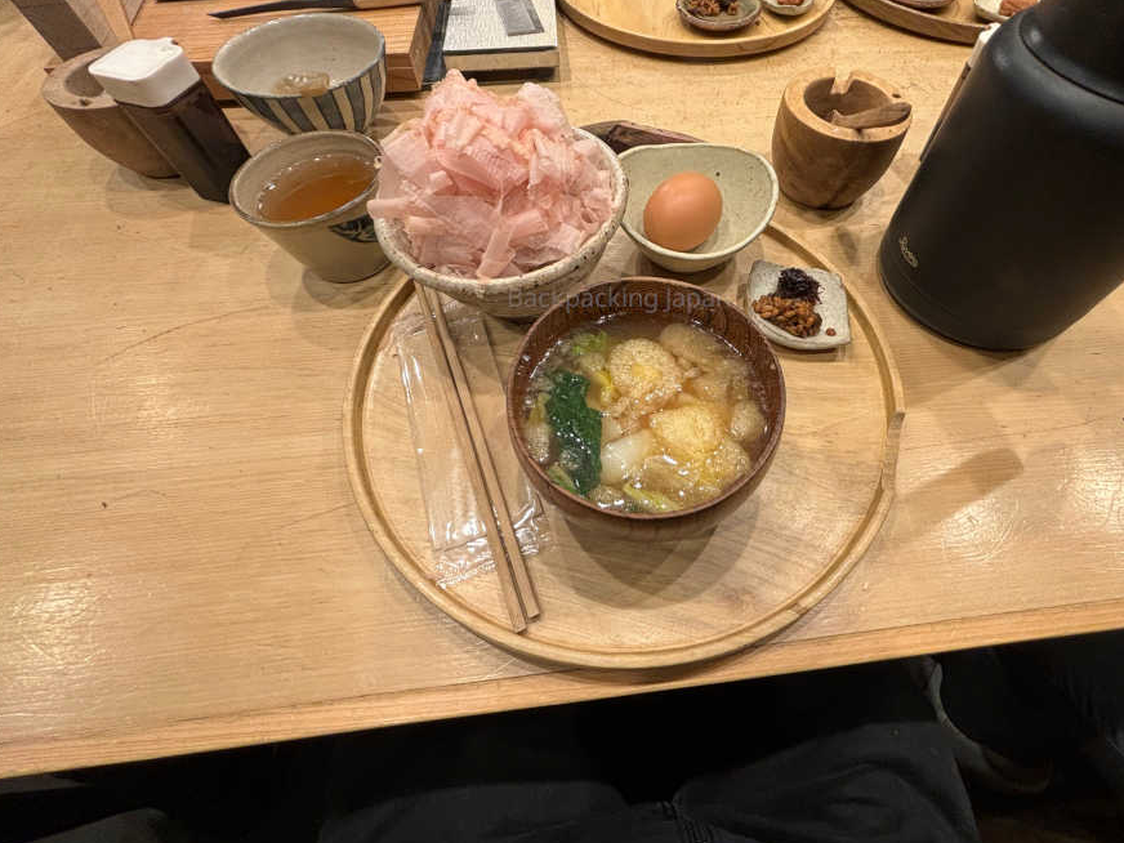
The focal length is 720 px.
1. What is the distance between the wooden block at (214, 31) and the wooden chopsticks at (480, 467), measured point to point?
A. 178.7 cm
B. 89.3 cm
C. 44.6 cm
C. 44.6 cm
2. Determine the physical width of the round wooden tray at (683, 572).
A. 26.7 cm
B. 121.2 cm
C. 56.9 cm
A. 26.7 cm
3. Quick one: is the wooden chopsticks at (480, 467) under 3 cm wide?
A. Yes
B. No
A. Yes
4. The wooden block at (214, 31) and the round wooden tray at (683, 572): which is further from the camera?
A. the wooden block
B. the round wooden tray
A. the wooden block
